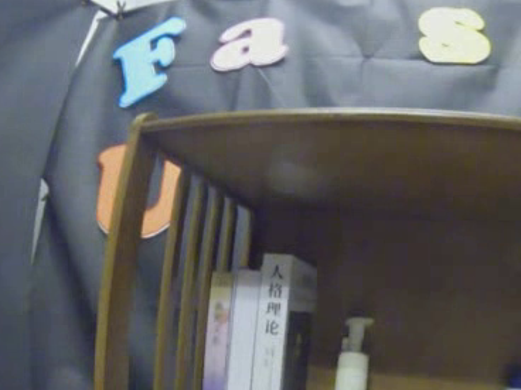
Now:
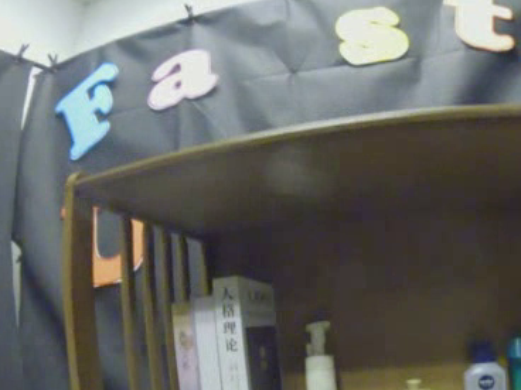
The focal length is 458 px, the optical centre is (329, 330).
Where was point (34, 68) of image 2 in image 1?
[100, 12]
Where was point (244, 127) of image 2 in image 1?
[307, 103]
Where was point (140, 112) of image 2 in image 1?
[201, 70]
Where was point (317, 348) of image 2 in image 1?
[354, 344]
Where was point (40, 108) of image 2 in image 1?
[97, 51]
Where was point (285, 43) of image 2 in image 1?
[364, 27]
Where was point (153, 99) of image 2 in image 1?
[217, 60]
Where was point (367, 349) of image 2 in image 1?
[402, 354]
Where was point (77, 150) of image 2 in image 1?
[127, 98]
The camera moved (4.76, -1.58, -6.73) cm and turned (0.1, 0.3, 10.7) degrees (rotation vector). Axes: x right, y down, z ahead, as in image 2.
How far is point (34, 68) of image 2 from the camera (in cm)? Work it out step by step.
In image 1: (100, 12)
Lens distortion: too large to triangulate
Estimated depth ~ 121.7 cm
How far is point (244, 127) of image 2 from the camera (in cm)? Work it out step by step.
In image 1: (307, 103)
Lens distortion: too large to triangulate
Estimated depth ~ 121.9 cm
